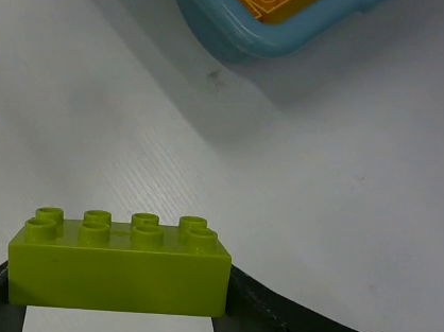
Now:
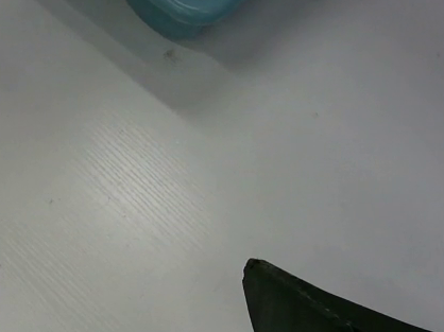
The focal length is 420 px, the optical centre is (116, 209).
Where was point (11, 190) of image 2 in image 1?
[7, 195]
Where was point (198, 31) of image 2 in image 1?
[251, 57]
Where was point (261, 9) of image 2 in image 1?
[325, 45]
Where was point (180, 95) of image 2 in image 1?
[216, 126]
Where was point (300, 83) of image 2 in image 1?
[351, 139]
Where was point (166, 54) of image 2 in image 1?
[209, 75]
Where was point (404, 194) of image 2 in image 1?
[442, 290]
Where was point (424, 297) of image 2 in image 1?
out of view
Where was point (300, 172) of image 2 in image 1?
[332, 241]
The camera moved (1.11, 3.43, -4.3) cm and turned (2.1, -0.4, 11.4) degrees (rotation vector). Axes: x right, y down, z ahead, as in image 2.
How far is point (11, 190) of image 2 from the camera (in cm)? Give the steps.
Same point in image 1: (7, 195)
Lens distortion: small
Corrected for the turn = (7, 195) rotated by (-2.1, 0.4, -11.4) degrees = (11, 232)
Disparity in y = 232 − 190 = 42 px
Pixels from centre = 232 − 209 = 23 px
Depth = (focal length × move down − pixels from centre × move ahead) / disparity = (420 × 3.43 − 23 × (-4.3)) / 42 = (1440.6 − (-98.9)) / 42 = 1539.5 / 42 = 36.7 cm
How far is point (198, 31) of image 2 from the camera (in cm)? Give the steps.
Same point in image 1: (251, 57)
Lens distortion: small
Corrected for the turn = (251, 57) rotated by (-2.1, 0.4, -11.4) degrees = (222, 50)
Disparity in x = 222 − 198 = 24 px
Pixels from centre = 222 − 116 = 106 px
Depth = (focal length × move right − pixels from centre × move ahead) / disparity = (420 × 1.11 − 106 × (-4.3)) / 24 = (466.2 − (-455.8)) / 24 = 922 / 24 = 38.4 cm
